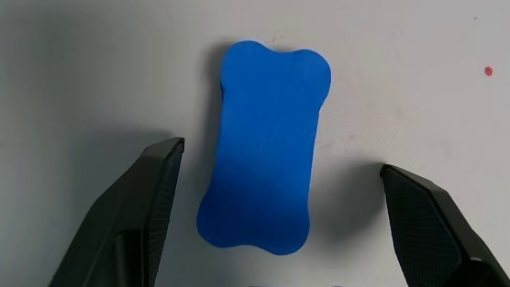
<question>What's the overall length of the blue eraser?</question>
<answer>It comes to about 77 millimeters.</answer>
<question>With the gripper opened to 50 millimeters, will the blue eraser fit between the fingers?</question>
<answer>Yes</answer>
